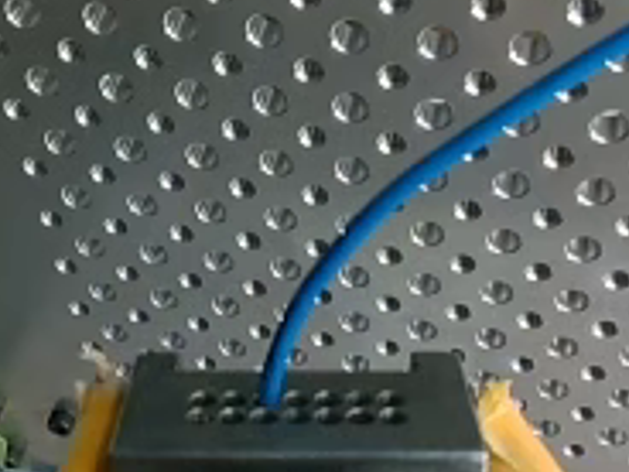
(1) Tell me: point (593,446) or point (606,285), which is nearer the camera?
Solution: Point (606,285).
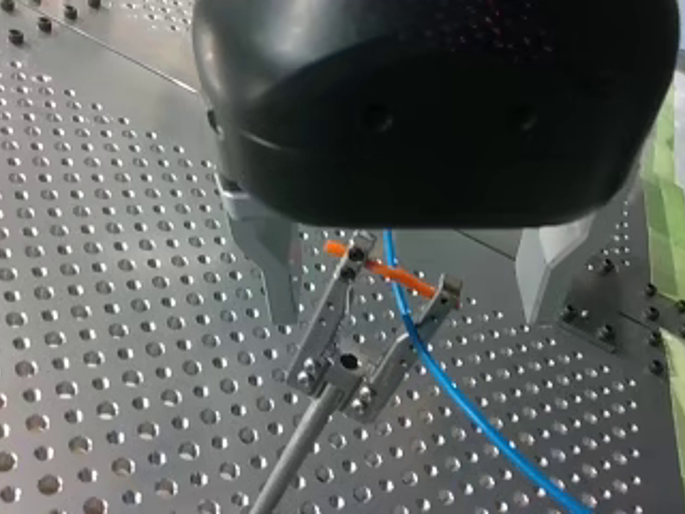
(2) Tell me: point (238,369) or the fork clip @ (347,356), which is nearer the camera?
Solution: The fork clip @ (347,356).
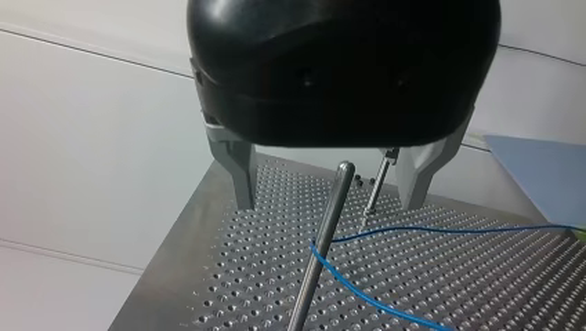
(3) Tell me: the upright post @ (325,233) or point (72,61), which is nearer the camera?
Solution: The upright post @ (325,233).
